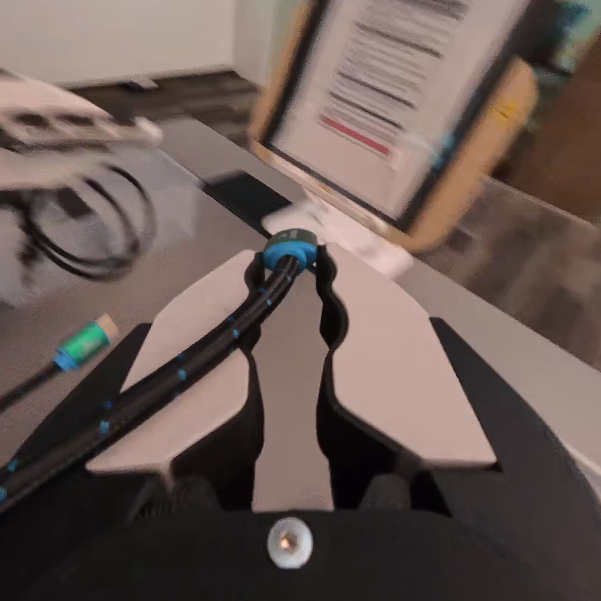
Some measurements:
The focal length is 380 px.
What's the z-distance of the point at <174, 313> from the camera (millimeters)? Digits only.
97

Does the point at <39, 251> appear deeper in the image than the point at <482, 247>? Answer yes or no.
No

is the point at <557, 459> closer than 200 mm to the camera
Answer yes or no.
Yes

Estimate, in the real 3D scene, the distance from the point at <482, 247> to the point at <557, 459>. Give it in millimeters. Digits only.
2197

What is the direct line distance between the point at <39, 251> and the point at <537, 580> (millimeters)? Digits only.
580

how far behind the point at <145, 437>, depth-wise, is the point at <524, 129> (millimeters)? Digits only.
2792

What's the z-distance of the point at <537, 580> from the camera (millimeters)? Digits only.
49

